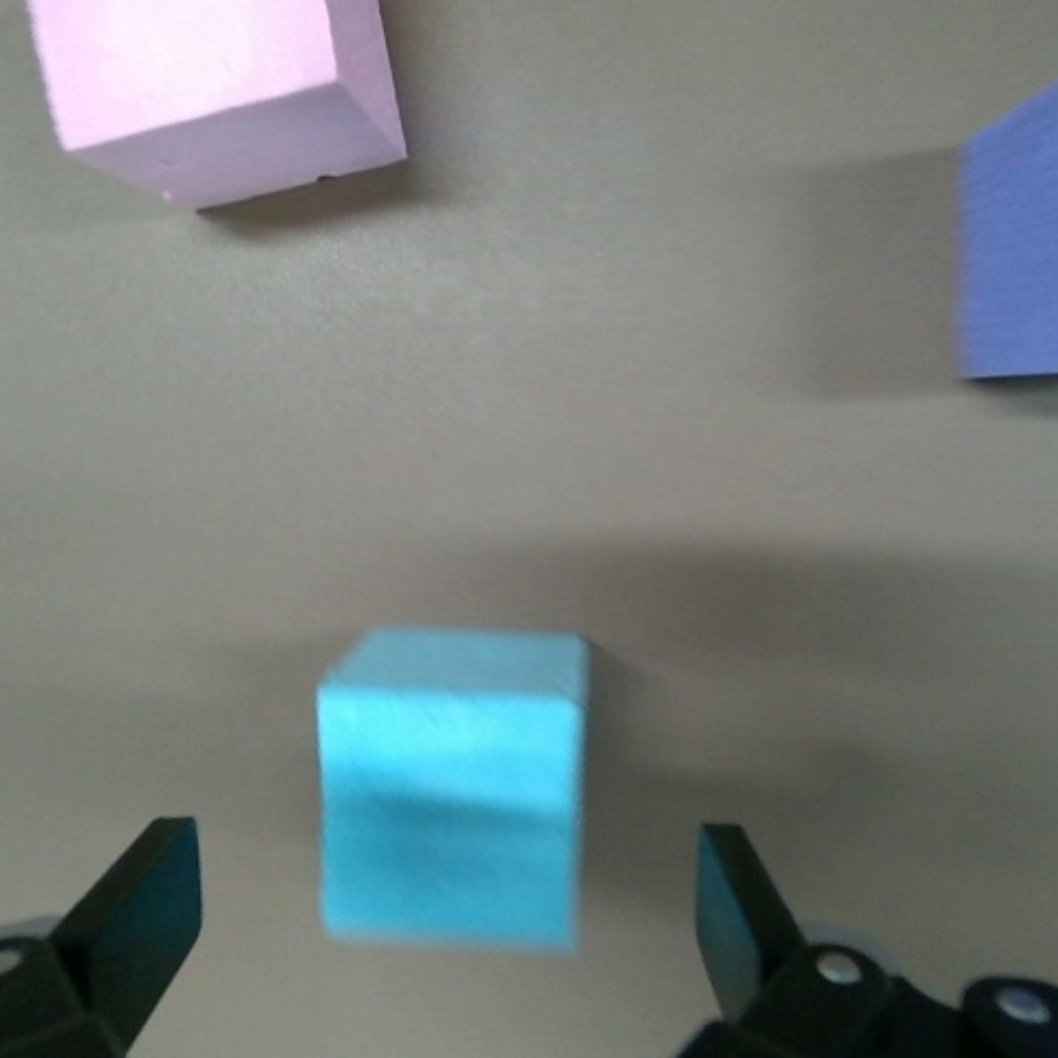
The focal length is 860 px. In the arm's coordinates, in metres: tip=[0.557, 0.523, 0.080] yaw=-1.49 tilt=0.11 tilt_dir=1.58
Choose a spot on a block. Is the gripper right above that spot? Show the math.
Block: at (450, 728)
Going straight down, the gripper lands at: (479, 778)
Error right in the image: about -0.006 m
Error up in the image: about 0.012 m
Image right, in the arm's axes = (cos(yaw), sin(yaw)) = (cos(-1.49), sin(-1.49)) = (0.081, -0.997)
Image up, in the arm's axes = (-sin(yaw), cos(yaw)) = (0.997, 0.081)
Move = error right * image right + error up * image up = -0.006 * (0.081, -0.997) + 0.012 * (0.997, 0.081) = (0.011, 0.007) m
New position = tip + move = (0.557, 0.523) + (0.011, 0.007) = (0.568, 0.530) m
Distance to move = sqrt(0.011^2 + 0.007^2) = 0.013 m
Lined up (within 0.02 m)? 0.013 < 0.02, so yes
